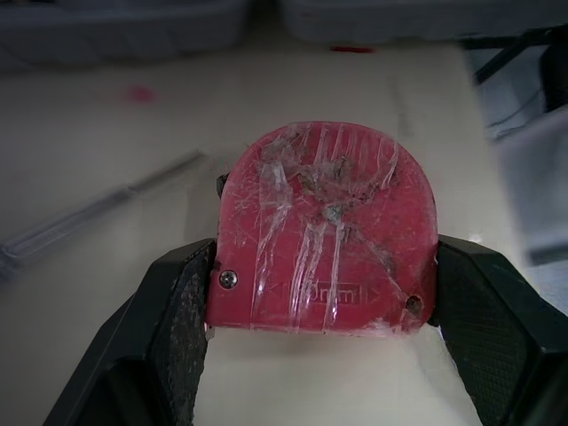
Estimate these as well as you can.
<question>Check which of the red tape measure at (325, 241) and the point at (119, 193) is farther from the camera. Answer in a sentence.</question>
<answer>Between the red tape measure at (325, 241) and the point at (119, 193), the more distant from the lens is the point at (119, 193).</answer>
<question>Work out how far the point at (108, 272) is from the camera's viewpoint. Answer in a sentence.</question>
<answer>In camera coordinates, the point at (108, 272) has a depth of 10.5 centimetres.</answer>
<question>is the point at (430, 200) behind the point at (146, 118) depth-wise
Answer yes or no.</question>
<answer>No.</answer>
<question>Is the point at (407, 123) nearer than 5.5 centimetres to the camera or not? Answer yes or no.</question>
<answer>No.</answer>
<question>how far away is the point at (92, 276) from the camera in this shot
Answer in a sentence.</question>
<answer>From the viewpoint of this photo, the point at (92, 276) is 10.5 centimetres away.</answer>
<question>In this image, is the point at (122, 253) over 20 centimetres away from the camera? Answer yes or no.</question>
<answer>No.</answer>
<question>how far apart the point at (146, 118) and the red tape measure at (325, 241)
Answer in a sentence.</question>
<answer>The 3D distance between the point at (146, 118) and the red tape measure at (325, 241) comes to 8.0 centimetres.</answer>
